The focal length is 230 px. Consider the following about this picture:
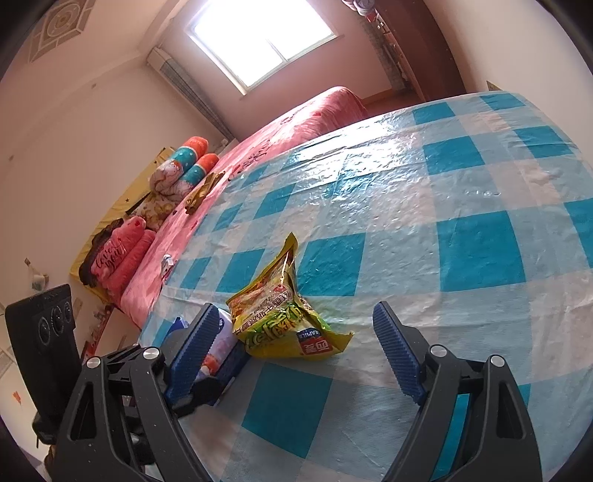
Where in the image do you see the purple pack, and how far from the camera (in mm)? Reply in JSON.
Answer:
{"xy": [222, 344], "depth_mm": 151}

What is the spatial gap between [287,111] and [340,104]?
164.8 cm

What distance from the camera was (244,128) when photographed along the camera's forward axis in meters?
2.836

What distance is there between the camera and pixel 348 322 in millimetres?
138

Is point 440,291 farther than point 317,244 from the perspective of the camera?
No

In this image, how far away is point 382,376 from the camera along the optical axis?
0.103 metres

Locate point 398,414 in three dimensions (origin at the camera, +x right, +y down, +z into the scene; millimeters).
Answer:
(51, 85, 84)

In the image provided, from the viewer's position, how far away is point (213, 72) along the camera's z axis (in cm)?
221.8

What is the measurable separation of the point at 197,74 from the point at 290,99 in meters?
1.414

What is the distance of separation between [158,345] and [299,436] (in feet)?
0.827

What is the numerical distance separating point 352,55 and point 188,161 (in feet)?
6.696

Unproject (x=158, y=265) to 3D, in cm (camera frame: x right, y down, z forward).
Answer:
(-75.9, 10.4, 106.6)

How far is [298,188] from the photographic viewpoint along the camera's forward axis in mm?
294

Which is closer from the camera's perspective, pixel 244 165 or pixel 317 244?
pixel 317 244

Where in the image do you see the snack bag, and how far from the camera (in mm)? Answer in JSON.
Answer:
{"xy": [278, 315], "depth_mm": 129}

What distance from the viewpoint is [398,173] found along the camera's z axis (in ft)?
0.651

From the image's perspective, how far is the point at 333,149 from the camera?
312 mm

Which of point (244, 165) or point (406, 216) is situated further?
point (244, 165)

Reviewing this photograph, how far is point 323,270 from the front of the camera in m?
0.179
